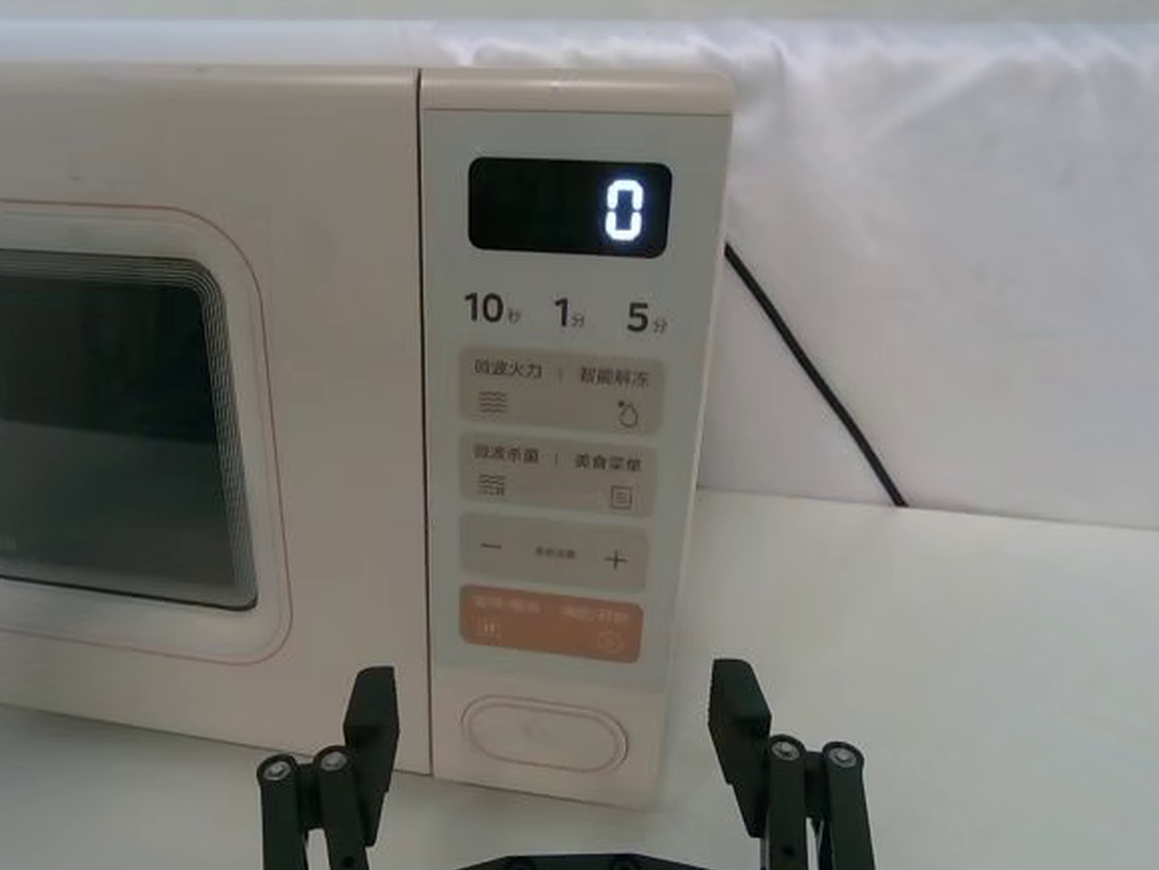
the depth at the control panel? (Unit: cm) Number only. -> 22
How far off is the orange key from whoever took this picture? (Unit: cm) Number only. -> 25
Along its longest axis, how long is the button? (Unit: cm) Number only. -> 6
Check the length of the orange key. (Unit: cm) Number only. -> 6
